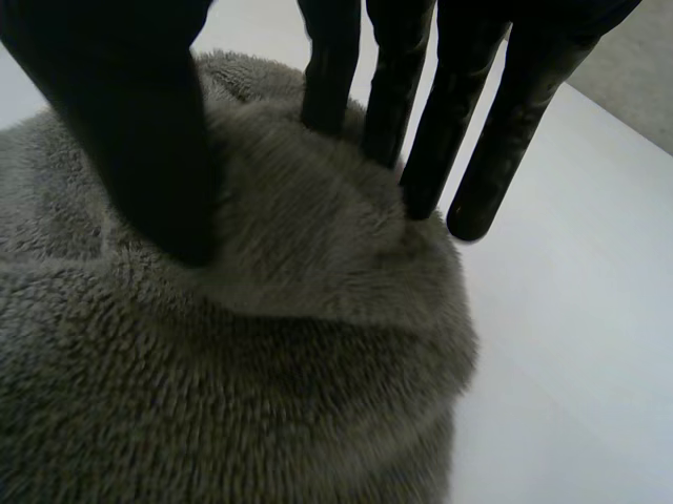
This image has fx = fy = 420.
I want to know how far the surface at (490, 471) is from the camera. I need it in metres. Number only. 0.187
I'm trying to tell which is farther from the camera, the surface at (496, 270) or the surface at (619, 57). surface at (619, 57)
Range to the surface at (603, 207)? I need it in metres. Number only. 0.389
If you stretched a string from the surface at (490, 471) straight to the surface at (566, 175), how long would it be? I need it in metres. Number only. 0.316
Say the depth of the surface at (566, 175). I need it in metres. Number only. 0.401
